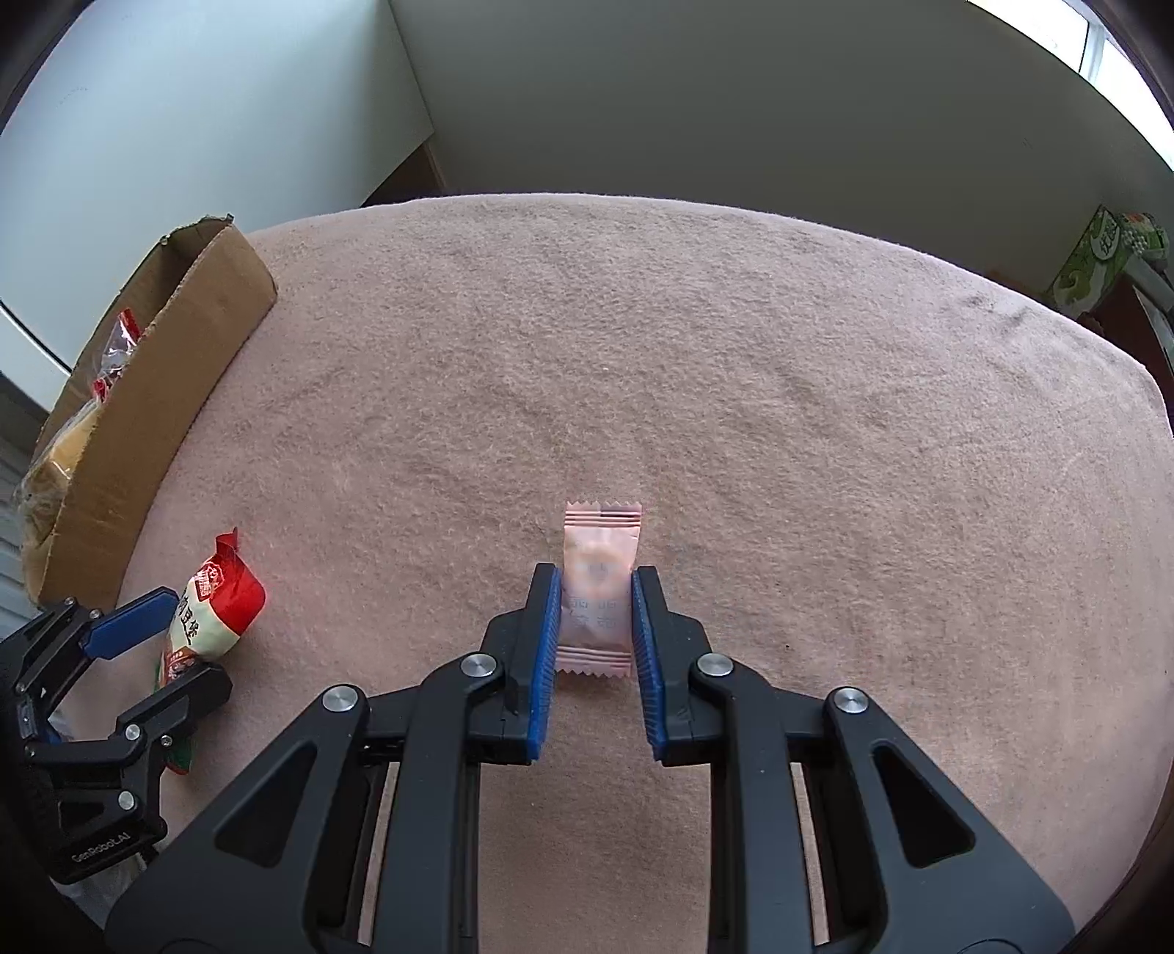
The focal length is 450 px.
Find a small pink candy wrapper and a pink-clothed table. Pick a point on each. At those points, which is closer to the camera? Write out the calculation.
Small pink candy wrapper: at (599, 588), depth ≈ 11.9 cm
Pink-clothed table: at (734, 382), depth ≈ 15.3 cm
Compare the depths: 11.9 < 15.3
Closer to the camera: small pink candy wrapper
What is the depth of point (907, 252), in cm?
17.5
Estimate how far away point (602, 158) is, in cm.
57.3
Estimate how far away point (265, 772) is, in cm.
4.4
